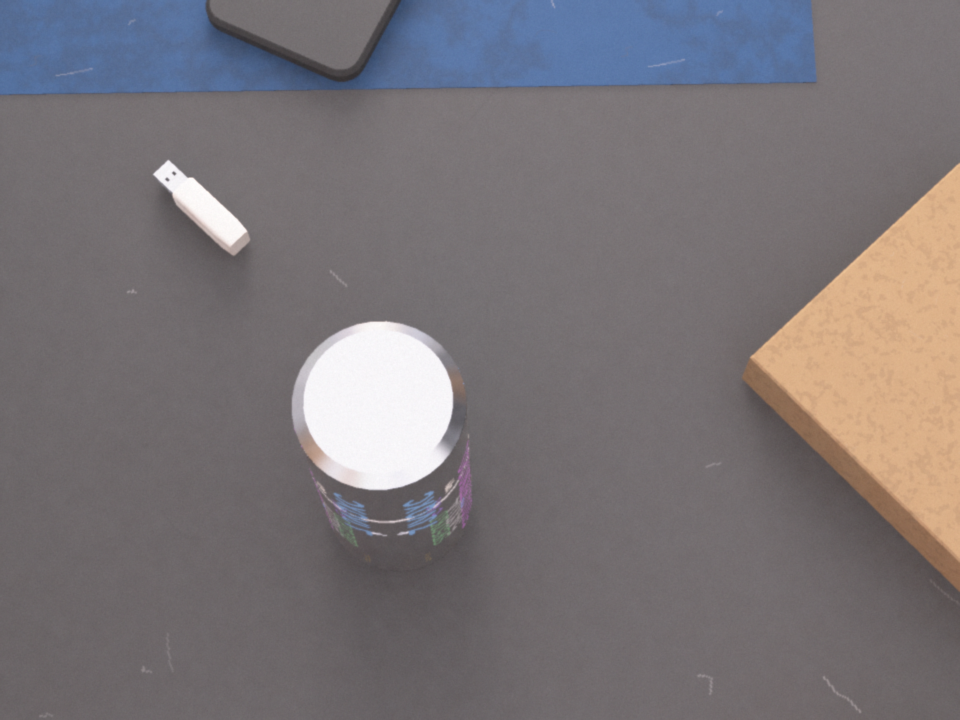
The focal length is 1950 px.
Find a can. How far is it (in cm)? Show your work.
Pixel: (387, 443)
Edges: (303, 451), (468, 441)
Apparent size = √((468 − 303)² + (451 − 441)²) = 165 px
Actual size ≈ 5.1 cm
Depth = focal length × actual size ÷ apparent size = 1950 × 5.1 ÷ 165 = 60.3 cm
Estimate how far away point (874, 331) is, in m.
0.704
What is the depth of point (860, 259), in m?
0.713
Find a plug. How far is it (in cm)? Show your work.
Pixel: (203, 209)
Edges: (159, 168), (243, 246)
Apparent size = √((243 − 159)² + (246 − 168)²) = 115 px
Actual size ≈ 4.5 cm
Depth = focal length × actual size ÷ apparent size = 1950 × 4.5 ÷ 115 = 76.3 cm
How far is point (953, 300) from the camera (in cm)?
70.8
